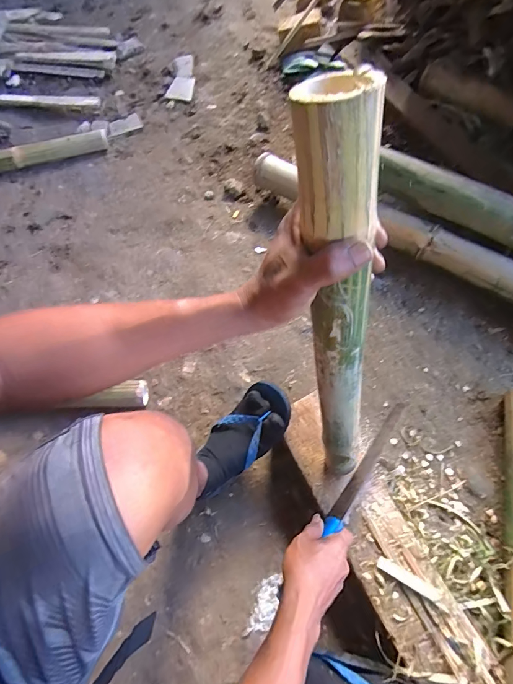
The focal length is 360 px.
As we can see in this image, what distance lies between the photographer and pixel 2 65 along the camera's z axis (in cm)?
115.2

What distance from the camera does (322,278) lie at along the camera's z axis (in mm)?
251

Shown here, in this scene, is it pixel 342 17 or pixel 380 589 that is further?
pixel 342 17

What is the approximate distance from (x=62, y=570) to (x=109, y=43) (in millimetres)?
1732

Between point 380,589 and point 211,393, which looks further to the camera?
point 211,393

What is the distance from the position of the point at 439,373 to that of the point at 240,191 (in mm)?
687

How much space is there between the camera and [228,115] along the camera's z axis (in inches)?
44.44

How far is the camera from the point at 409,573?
51.1 cm

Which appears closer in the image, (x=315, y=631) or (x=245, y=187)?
(x=315, y=631)

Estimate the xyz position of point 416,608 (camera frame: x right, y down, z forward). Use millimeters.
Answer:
(224, 373, 498)

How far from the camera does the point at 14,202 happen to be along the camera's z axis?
95.1cm

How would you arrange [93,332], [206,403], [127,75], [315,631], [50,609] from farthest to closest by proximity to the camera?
[127,75] → [206,403] → [315,631] → [93,332] → [50,609]

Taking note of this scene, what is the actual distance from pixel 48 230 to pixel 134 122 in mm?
465

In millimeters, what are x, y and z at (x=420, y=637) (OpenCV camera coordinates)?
(224, 404, 487)

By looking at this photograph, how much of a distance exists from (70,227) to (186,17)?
3.919 feet

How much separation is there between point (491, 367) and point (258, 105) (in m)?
1.02

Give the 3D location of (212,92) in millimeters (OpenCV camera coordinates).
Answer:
(-148, -830, 1186)

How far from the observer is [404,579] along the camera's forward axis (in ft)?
1.66

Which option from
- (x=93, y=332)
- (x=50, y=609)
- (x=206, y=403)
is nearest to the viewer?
(x=50, y=609)

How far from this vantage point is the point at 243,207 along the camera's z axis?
970 millimetres

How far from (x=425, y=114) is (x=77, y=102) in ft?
3.50

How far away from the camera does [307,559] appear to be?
1.397ft

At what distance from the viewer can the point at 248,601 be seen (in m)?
0.59
